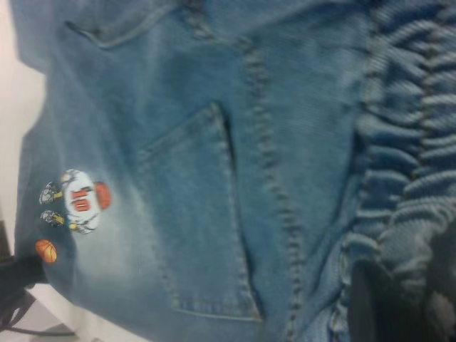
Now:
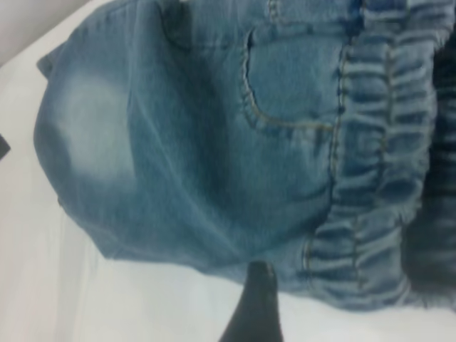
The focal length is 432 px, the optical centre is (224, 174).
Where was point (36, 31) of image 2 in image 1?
out of view
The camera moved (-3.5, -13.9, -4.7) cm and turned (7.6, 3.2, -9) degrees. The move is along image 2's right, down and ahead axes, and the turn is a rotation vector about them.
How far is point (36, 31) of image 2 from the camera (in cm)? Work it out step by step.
Match in image 1: out of view, so can't triangulate
Depth ≈ 75.3 cm
